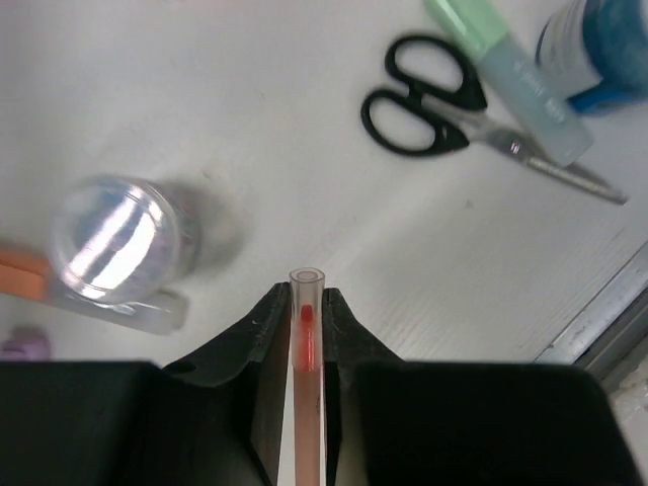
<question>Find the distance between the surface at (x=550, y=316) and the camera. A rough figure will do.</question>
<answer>about 0.23 meters</answer>
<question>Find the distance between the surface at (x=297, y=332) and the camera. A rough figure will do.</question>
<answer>about 0.16 meters</answer>
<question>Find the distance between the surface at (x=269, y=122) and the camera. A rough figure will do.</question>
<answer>about 0.22 meters</answer>
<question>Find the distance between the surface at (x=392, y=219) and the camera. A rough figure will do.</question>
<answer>about 0.22 meters</answer>
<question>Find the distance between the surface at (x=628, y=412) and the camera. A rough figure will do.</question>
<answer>about 0.23 meters</answer>
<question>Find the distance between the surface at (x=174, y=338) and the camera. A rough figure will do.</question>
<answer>about 0.23 meters</answer>
